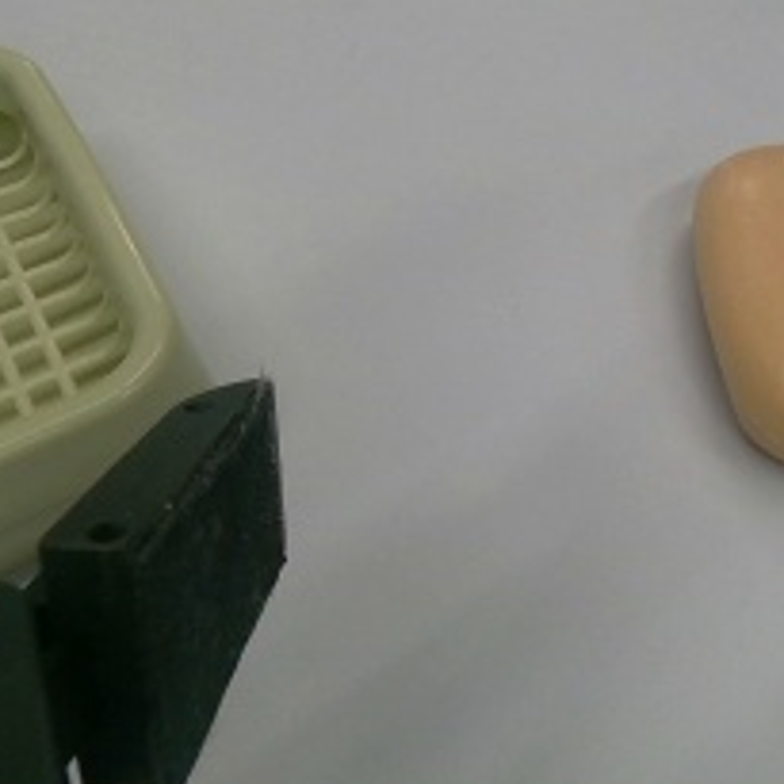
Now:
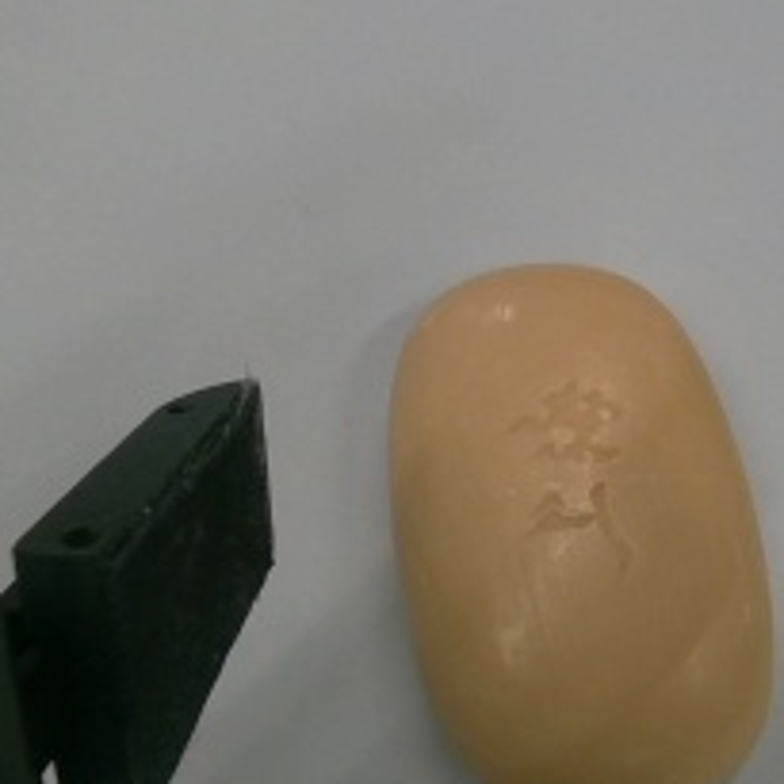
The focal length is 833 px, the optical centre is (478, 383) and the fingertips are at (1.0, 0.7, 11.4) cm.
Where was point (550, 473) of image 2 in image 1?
out of view
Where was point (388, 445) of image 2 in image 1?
[690, 242]
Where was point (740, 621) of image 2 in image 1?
out of view
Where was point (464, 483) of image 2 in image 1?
[765, 250]
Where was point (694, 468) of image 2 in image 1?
out of view
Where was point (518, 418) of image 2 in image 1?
out of view
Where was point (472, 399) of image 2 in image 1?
[766, 206]
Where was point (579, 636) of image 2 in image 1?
out of view
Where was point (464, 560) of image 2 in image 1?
[768, 293]
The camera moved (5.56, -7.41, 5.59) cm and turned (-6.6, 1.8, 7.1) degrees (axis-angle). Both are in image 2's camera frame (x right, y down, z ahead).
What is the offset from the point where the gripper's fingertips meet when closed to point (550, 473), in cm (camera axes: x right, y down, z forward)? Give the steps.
Match in image 1: out of view, so can't triangulate
Estimated depth ≈ 12.7 cm
Right of the camera = (x − centre x) × depth / focal length = (550 − 478) × 12.7 / 833 = 1.1 cm
Down from the camera = (y − centre y) × depth / focal length = (473 − 383) × 12.7 / 833 = 1.4 cm
Offset = (right, down, depth) − fingertips = (1.1, 1.4, 12.7) − (1.0, 0.7, 11.4) = (0.1, 0.7, 1.3) cm
If I closed now, would that point be between the fingertips? maybe
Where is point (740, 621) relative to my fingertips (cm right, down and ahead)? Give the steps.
Match in image 1: out of view, so can't triangulate
Estimated depth ≈ 12.1 cm
Right of the camera = (x − centre x) × depth / focal length = (740 − 478) × 12.1 / 833 = 3.8 cm
Down from the camera = (y − centre y) × depth / focal length = (621 − 383) × 12.1 / 833 = 3.5 cm
Offset = (right, down, depth) − fingertips = (3.8, 3.5, 12.1) − (1.0, 0.7, 11.4) = (2.8, 2.8, 0.7) cm
If I closed now, would that point be between the fingertips? no
